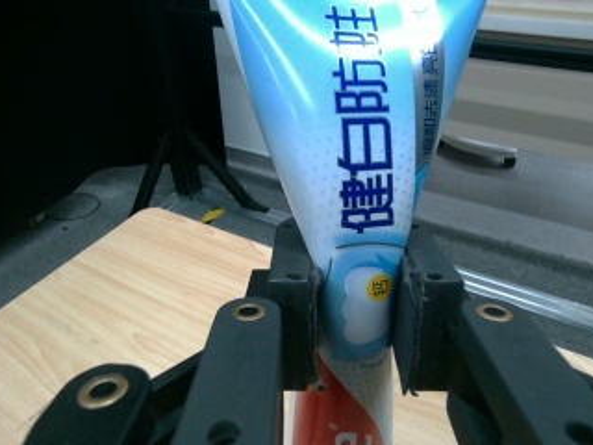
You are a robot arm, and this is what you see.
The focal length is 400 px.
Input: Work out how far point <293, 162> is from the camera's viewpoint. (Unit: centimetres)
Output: 8.2 cm
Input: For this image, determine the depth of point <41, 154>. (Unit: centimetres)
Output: 138.1 cm
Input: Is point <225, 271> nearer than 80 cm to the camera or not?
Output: yes
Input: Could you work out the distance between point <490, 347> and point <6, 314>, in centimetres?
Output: 53.0 cm
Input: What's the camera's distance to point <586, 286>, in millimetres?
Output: 1268 mm
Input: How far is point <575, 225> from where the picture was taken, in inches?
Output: 59.4 in
